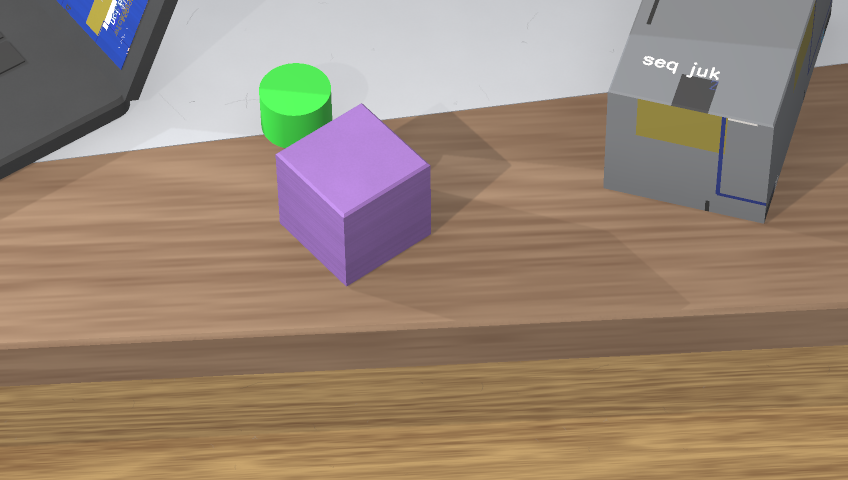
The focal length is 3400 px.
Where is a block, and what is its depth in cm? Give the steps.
Location: (354, 194)
Edges: (315, 131), (393, 256)
Apparent size = sqrt((393 - 315)^2 + (256 - 131)^2) = 147 px
True size ≈ 6.5 cm
Distance = focal length * true size / apparent size = 3400 * 6.5 / 147 = 150.3 cm
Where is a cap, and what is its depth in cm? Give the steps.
Location: (294, 103)
Edges: (293, 63), (298, 140)
Apparent size = sqrt((298 - 293)^2 + (140 - 63)^2) = 77 px
True size ≈ 3.6 cm
Distance = focal length * true size / apparent size = 3400 * 3.6 / 77 = 159.0 cm
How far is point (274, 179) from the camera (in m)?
1.517
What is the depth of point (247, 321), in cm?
146.3
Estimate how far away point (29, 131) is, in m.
1.520
